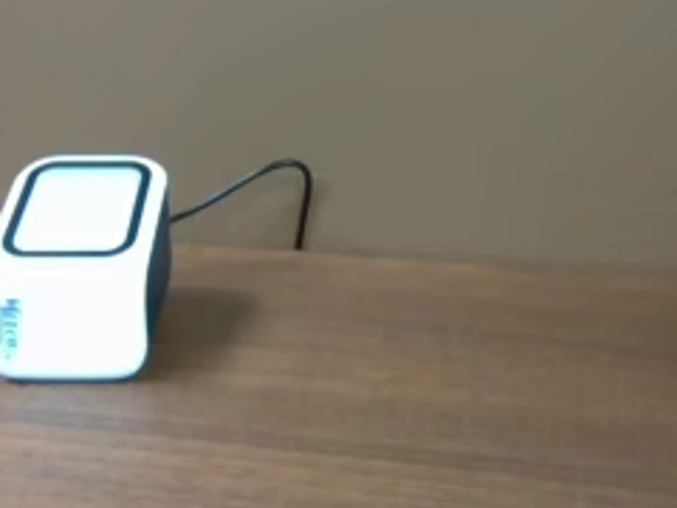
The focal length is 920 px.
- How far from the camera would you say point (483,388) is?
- 18.9 in from the camera.
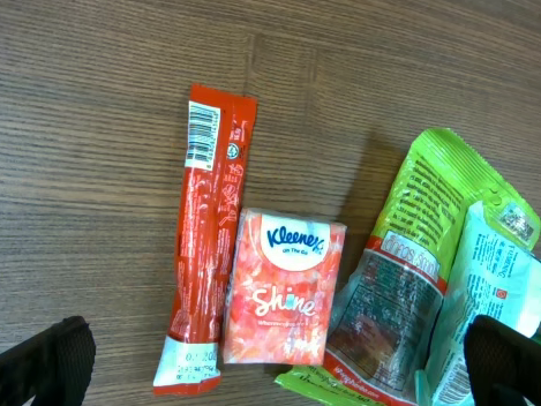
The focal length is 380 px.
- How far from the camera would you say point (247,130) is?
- 7.7 in from the camera.
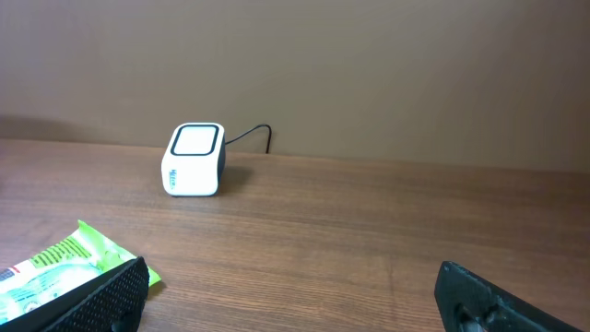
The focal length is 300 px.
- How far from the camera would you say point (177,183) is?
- 18.7 in from the camera.
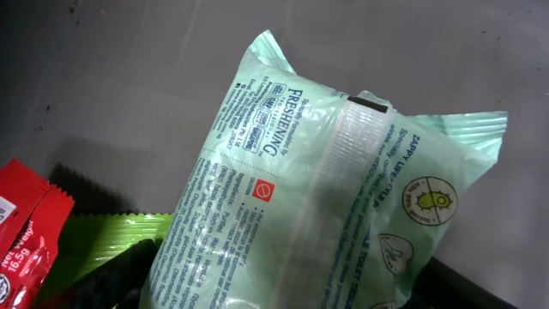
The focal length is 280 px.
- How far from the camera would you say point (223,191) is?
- 2.9 in from the camera.
